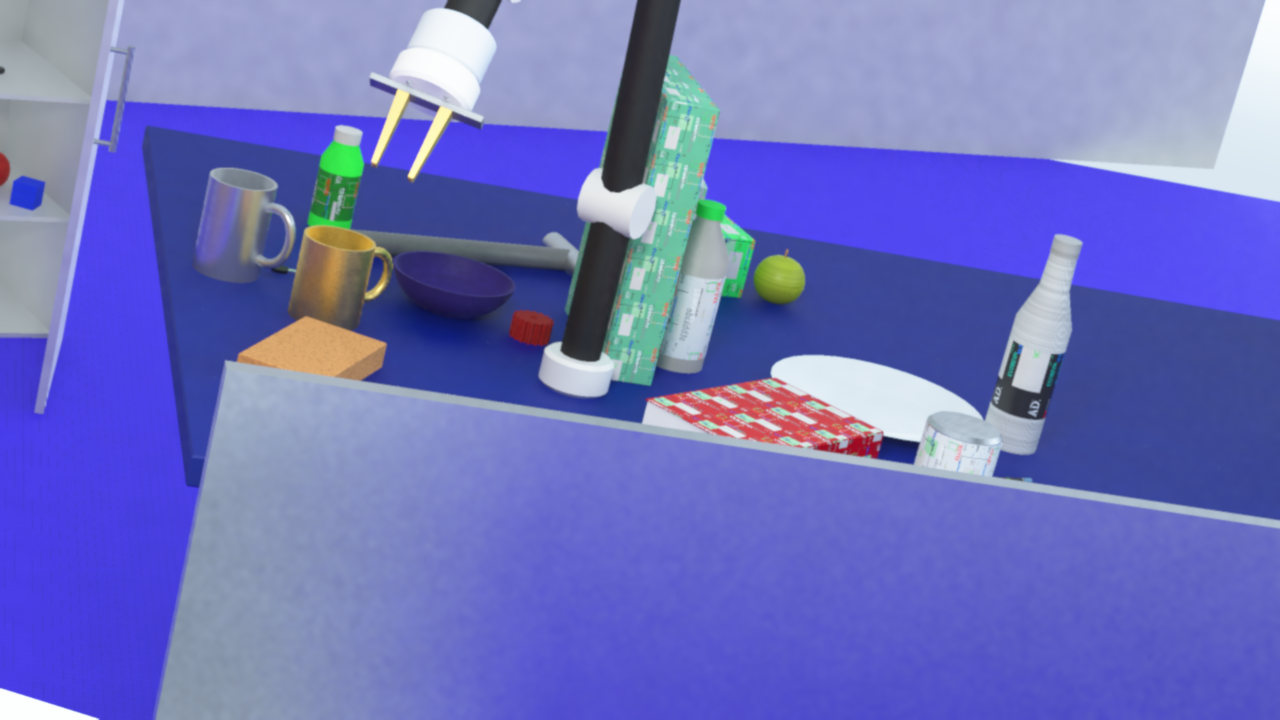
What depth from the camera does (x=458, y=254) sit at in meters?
3.190

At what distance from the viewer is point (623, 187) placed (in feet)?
9.241

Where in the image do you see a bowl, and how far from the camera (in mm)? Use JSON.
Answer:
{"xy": [452, 284], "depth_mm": 3084}

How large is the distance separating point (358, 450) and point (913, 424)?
2.858 ft

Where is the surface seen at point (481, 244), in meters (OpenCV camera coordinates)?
(-0.176, -0.128, 3.205)

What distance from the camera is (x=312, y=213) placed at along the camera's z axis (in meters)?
3.197

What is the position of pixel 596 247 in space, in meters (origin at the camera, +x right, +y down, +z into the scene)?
(-0.043, -0.111, 2.841)

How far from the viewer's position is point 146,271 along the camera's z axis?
5.244 m

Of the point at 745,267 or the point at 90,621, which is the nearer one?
the point at 745,267

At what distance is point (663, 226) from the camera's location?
2902mm

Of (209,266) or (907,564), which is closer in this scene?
(907,564)

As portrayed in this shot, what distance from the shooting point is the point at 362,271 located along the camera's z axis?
288.5 cm

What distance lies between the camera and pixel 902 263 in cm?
364.0

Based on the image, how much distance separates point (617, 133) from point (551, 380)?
0.853 ft

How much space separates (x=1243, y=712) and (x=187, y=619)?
947 mm

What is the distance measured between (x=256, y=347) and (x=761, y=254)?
963 mm

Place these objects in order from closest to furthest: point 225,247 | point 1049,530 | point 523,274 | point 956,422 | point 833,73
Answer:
1. point 1049,530
2. point 956,422
3. point 225,247
4. point 523,274
5. point 833,73

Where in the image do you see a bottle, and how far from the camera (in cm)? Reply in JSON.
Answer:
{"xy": [1035, 353], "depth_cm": 300.1}

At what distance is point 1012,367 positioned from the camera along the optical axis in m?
3.016
